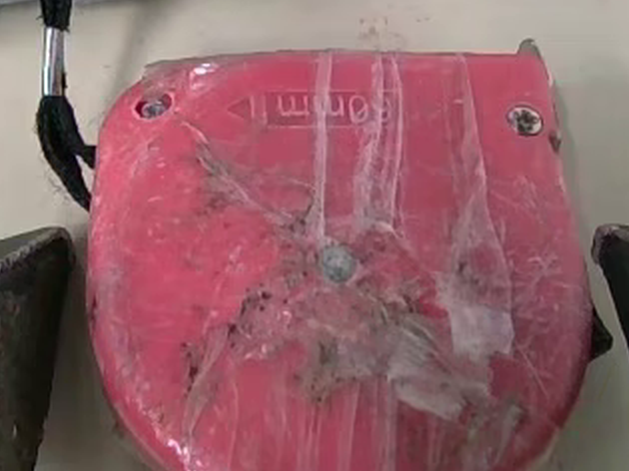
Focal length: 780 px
In this image, the depth of the red tape measure at <332, 286> is roughly 8.3 cm.
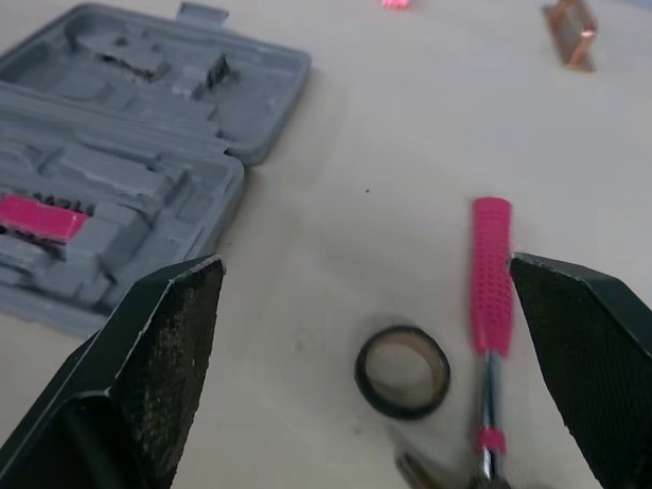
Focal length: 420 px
In this image, the depth of the pink-handled hammer at <491, 274> is roughly 21.7 cm.
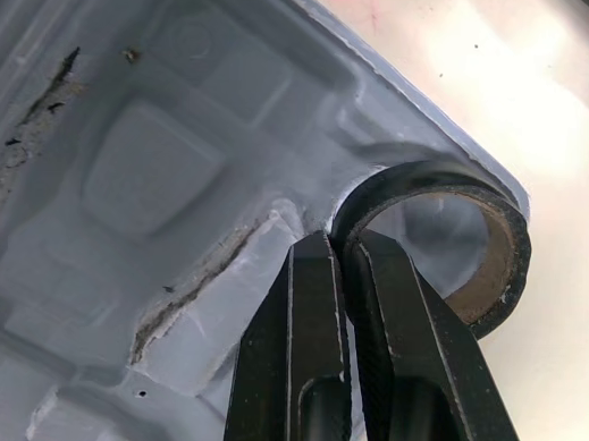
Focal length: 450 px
In this image, the depth of the tape roll at <496, 261> is roughly 9.8 cm.
